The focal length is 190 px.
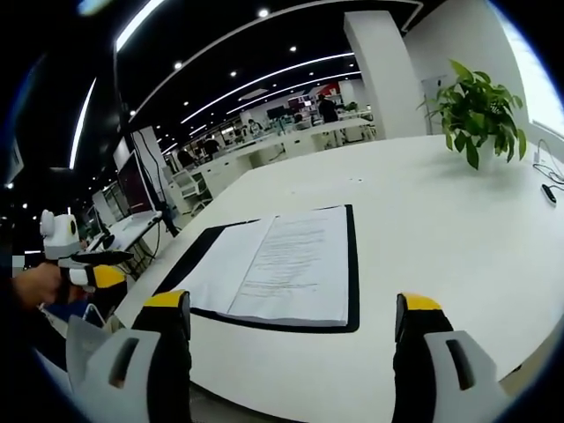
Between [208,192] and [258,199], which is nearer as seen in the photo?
[258,199]

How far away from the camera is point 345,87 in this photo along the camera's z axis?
5.202m

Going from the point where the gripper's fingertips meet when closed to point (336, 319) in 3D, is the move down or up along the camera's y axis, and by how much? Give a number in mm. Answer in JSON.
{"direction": "down", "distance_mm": 67}

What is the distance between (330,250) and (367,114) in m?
5.176

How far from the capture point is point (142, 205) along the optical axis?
557 mm

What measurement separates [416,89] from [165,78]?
4139 mm

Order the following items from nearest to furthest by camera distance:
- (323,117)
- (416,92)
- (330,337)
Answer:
(330,337), (416,92), (323,117)

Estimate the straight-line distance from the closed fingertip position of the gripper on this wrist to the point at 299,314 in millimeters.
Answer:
121

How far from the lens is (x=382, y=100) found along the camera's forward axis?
200.8 cm

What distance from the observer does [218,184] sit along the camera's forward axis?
9.122 ft

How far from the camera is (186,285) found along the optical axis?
367 mm

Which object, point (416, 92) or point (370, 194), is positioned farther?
point (416, 92)

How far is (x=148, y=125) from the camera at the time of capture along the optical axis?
368.9 centimetres

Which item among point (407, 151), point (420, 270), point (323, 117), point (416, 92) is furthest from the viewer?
point (323, 117)

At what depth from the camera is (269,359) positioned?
0.186 meters

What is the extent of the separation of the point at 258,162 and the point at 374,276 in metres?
3.371

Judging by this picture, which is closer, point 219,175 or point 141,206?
point 141,206

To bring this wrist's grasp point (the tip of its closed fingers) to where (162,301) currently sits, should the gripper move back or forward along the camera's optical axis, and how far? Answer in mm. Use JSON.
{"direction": "back", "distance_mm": 47}

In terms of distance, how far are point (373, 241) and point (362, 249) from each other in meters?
0.030

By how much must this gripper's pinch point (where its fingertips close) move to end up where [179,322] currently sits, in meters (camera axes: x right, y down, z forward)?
(-0.058, -0.010, -0.057)

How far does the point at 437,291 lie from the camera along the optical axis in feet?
0.590

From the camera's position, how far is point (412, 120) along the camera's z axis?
80.22 inches

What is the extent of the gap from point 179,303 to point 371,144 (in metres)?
1.083

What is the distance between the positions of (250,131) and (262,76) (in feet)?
6.239

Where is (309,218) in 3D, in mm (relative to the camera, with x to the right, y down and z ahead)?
(48, 7, 434)

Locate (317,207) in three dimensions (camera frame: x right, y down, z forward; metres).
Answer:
(0.076, -0.023, 0.490)

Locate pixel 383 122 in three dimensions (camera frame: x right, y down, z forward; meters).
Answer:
(1.353, -1.334, 2.174)
